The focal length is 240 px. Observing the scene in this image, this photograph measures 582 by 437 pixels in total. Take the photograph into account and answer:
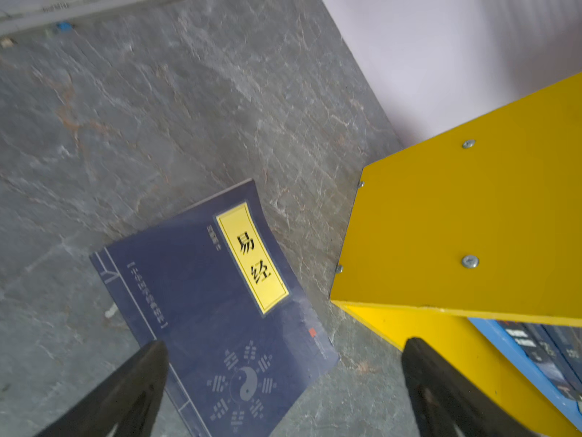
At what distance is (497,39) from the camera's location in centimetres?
36.4

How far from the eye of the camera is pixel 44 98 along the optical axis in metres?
0.162

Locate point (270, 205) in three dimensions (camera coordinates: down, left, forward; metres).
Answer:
(-0.013, 0.022, 0.264)

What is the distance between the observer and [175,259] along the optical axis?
187 mm

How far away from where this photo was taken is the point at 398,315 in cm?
34.2

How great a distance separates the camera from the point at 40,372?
13.9 centimetres

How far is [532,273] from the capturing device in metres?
0.167

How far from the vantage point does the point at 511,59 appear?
0.370 metres

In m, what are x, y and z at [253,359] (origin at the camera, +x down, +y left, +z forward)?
(0.112, 0.032, 0.208)

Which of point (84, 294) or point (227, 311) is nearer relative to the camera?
point (84, 294)

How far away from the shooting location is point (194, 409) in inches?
6.99

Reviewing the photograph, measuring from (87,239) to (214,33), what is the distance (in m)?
0.229

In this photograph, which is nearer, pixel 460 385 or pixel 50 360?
pixel 460 385

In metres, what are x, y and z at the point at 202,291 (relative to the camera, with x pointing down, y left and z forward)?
(0.055, 0.071, 0.195)

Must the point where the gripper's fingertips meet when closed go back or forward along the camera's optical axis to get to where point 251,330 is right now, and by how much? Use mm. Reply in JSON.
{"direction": "forward", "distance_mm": 118}

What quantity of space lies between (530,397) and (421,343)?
625mm

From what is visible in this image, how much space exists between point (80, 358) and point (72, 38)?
0.217 meters

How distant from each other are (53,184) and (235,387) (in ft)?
0.626

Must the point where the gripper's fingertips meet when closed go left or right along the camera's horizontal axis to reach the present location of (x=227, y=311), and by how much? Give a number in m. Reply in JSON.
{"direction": "left", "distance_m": 0.048}

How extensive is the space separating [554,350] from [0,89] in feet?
1.415

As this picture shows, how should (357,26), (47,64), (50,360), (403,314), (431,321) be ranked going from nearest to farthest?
(50,360) → (47,64) → (403,314) → (431,321) → (357,26)

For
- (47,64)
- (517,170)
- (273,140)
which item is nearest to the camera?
(47,64)

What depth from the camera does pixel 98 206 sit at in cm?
17.1

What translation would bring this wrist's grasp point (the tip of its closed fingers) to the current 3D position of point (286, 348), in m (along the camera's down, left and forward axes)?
(0.061, 0.000, 0.131)

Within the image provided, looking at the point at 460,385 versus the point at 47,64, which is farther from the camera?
the point at 47,64

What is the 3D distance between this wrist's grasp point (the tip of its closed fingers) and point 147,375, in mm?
45

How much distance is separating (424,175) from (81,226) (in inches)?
12.71
